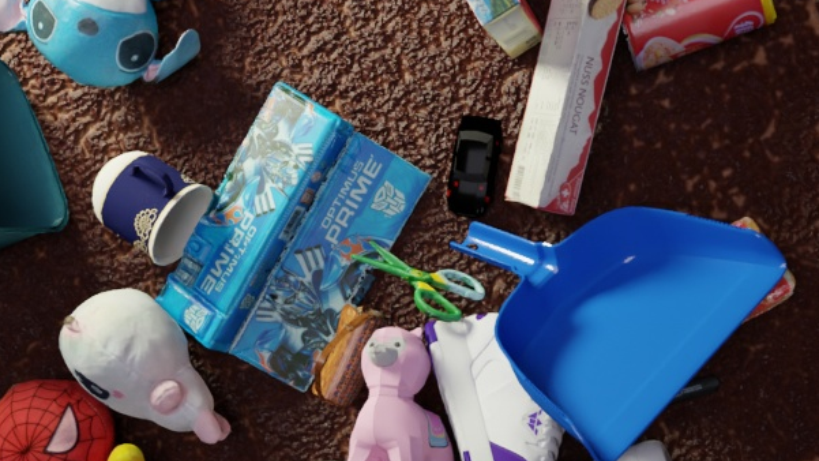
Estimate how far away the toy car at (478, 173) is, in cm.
112.2
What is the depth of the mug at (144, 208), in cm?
116.0
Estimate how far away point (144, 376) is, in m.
1.095
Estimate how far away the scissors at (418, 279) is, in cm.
111.9
